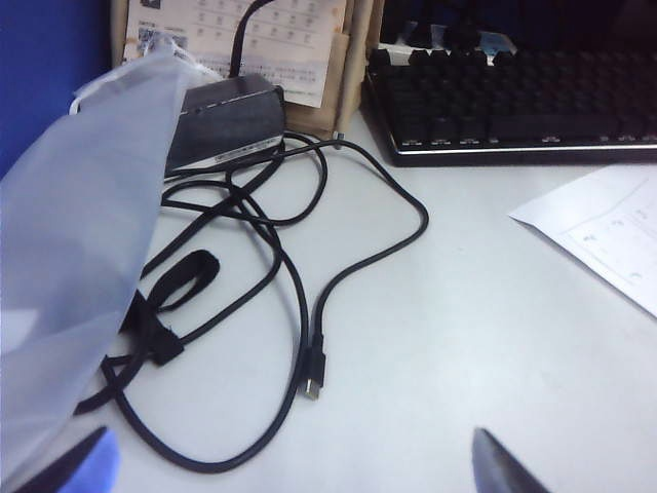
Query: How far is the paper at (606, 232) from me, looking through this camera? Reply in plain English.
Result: 331 millimeters from the camera.
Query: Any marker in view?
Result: No
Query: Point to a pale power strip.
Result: I don't see a pale power strip.
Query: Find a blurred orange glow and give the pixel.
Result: I can't see the blurred orange glow here.
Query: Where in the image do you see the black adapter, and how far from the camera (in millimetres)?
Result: (221, 117), 310 millimeters
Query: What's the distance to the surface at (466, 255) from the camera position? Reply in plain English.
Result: Maybe 297 millimeters.
